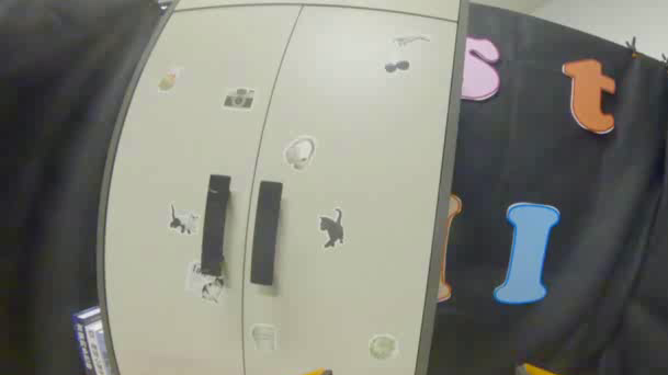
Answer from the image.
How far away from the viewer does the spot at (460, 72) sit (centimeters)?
45.9 centimeters
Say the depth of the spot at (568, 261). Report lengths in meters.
0.711 meters
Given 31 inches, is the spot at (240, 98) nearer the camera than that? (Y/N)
Y
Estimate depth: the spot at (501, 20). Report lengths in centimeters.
81.0 centimeters
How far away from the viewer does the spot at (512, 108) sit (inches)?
30.1 inches
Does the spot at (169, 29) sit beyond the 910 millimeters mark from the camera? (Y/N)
N
